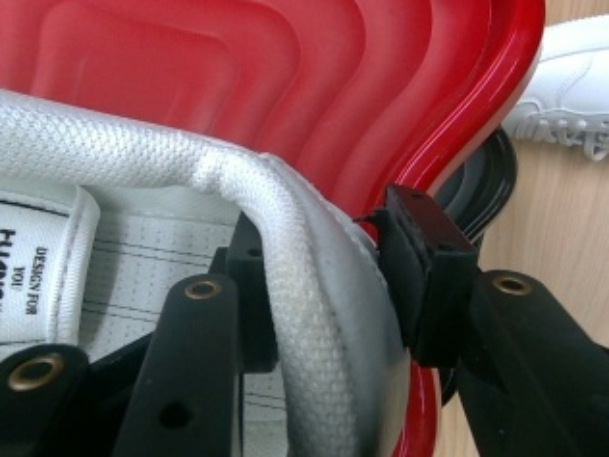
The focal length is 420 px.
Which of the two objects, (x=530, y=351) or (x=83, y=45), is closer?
(x=530, y=351)

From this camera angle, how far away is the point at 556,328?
0.065 m

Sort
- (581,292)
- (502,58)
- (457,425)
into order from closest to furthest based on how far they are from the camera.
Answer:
(502,58)
(581,292)
(457,425)

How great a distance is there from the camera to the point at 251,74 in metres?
0.172

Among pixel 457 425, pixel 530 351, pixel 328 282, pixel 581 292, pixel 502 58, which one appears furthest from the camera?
pixel 457 425

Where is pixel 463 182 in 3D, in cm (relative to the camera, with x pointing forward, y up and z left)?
(36.2, 4.0, -13.8)

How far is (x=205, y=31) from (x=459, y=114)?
0.354 ft

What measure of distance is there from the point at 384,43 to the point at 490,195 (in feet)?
0.733

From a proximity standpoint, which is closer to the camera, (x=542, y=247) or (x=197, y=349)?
(x=197, y=349)

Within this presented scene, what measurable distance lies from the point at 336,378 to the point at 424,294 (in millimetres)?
25

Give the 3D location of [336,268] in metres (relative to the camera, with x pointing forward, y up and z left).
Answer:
(0.082, -0.008, -0.006)

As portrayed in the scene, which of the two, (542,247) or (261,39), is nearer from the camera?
(261,39)

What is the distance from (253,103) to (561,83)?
0.309 meters

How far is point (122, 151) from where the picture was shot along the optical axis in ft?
0.302

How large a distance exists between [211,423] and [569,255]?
17.86 inches

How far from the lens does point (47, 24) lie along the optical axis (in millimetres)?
167

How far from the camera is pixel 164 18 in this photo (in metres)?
0.170

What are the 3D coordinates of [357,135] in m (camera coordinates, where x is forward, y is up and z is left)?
(0.173, 0.038, -0.022)

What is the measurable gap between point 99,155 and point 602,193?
0.463 meters

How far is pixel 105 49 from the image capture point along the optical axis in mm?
168

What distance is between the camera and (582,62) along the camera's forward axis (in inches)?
13.61

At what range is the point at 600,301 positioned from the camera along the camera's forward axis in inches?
15.57

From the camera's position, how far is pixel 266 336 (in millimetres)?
86
